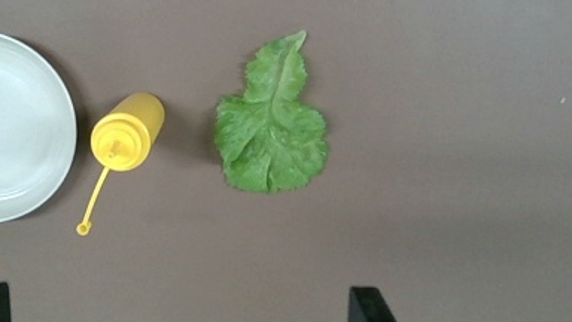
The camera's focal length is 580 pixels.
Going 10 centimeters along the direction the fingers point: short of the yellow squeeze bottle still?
Yes.
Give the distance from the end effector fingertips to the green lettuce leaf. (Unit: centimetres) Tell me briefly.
The fingertips are 42.5 centimeters from the green lettuce leaf.
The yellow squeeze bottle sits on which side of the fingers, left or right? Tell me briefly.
Going by the photo, left.
